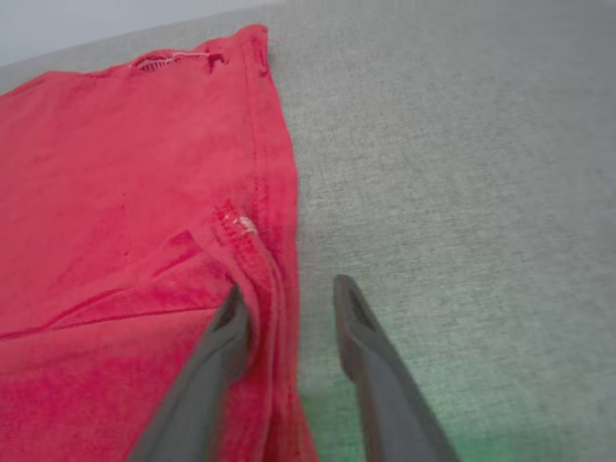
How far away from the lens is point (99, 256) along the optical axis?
0.457ft

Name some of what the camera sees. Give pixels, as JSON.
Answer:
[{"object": "red hem", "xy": [271, 256]}]

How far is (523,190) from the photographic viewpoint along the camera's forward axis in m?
0.14

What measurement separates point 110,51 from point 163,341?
8.51 inches

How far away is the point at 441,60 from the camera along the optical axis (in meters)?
0.19

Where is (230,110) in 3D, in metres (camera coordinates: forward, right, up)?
(0.174, -0.043, 0.067)

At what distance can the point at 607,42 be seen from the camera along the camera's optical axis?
7.61 inches

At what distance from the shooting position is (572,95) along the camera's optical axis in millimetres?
171

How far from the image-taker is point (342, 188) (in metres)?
0.15

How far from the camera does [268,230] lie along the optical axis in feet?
0.44

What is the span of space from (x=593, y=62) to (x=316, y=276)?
203 mm

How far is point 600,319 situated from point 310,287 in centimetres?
10.1

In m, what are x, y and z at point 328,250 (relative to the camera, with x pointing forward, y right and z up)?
(0.133, 0.008, -0.008)

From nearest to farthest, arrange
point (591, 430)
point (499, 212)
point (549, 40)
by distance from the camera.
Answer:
point (591, 430)
point (499, 212)
point (549, 40)

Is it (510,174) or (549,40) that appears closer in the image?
(510,174)

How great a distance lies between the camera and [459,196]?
141 millimetres

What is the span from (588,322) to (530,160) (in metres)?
0.07

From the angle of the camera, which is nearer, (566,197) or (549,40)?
(566,197)
